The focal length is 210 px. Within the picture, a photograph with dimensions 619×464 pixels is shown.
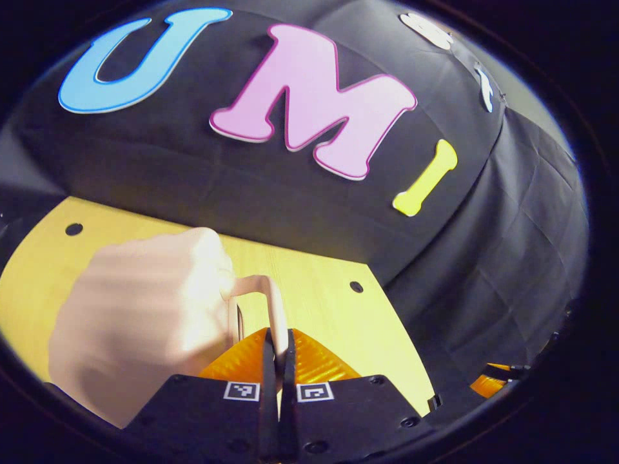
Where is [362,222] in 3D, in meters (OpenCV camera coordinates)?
(0.150, -0.030, 0.571)

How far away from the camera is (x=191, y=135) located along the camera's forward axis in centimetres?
28.3

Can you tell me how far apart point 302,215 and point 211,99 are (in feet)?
1.183

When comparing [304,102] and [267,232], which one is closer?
[304,102]

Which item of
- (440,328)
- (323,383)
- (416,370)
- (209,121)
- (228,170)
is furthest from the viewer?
(440,328)

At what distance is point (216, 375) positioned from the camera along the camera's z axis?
0.220 ft

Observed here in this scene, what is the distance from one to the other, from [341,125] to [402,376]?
72.9 centimetres

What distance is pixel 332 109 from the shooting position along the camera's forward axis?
31.4 centimetres

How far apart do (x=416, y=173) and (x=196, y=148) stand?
1.718 feet

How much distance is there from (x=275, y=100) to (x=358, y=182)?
27.4cm

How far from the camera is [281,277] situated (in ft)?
1.748

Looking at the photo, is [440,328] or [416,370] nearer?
[416,370]

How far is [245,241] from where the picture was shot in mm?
578

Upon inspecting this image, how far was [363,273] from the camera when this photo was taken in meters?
0.747

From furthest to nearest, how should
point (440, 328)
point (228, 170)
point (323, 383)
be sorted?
point (440, 328) > point (228, 170) > point (323, 383)

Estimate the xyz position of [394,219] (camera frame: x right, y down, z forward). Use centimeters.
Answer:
(26.5, -4.4, 59.9)

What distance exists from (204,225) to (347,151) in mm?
385

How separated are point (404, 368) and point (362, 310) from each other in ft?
0.868

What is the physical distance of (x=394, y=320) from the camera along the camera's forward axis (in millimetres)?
604

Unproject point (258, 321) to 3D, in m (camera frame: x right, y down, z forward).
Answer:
(-0.105, 0.218, 0.394)

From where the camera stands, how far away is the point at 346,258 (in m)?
0.710

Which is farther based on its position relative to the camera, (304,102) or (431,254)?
(431,254)

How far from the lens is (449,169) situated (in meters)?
0.502
